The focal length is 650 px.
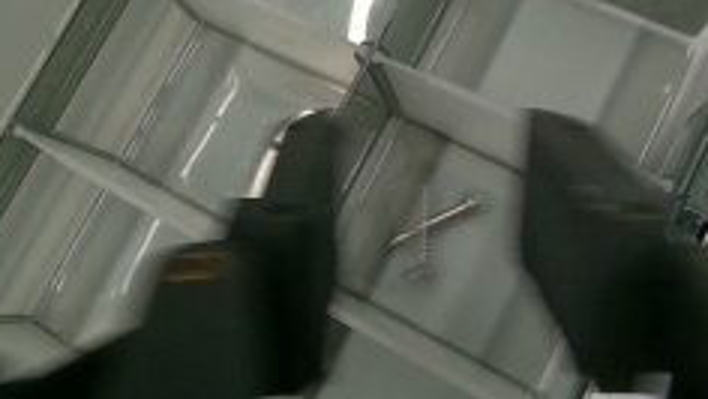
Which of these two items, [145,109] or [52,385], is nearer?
[52,385]

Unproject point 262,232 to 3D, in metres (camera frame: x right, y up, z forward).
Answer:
(-0.011, -0.004, 0.077)

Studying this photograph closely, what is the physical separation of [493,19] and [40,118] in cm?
11.2

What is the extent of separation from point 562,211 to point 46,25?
0.544 ft

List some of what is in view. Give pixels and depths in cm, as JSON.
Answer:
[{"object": "small screw", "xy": [433, 223], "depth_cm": 16.3}]

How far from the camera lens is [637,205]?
0.078 metres

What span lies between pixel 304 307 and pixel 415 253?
8.7 cm

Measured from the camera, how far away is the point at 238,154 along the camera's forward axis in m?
0.177

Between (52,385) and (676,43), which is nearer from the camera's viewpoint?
(52,385)

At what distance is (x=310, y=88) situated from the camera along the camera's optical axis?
6.90 inches

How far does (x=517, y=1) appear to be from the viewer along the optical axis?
166 millimetres

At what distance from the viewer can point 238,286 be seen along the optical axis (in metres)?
0.069

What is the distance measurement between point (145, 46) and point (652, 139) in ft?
0.452

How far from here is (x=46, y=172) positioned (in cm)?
18.5

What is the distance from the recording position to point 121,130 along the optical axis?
0.598 feet

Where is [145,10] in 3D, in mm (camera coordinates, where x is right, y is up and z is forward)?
(-59, 54, 185)

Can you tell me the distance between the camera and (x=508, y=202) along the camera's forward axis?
16.0cm

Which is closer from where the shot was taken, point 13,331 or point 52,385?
point 52,385
